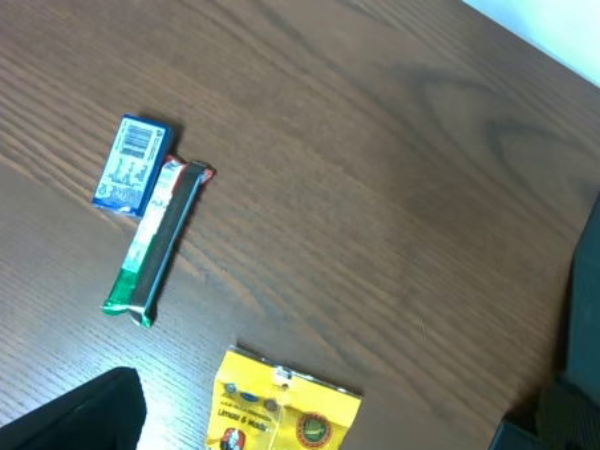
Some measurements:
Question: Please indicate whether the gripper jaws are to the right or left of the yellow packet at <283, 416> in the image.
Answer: right

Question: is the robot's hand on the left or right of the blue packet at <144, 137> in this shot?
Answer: right

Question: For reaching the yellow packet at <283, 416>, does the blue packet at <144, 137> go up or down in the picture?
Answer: down

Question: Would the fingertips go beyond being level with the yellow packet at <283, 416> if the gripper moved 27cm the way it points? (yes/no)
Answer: yes

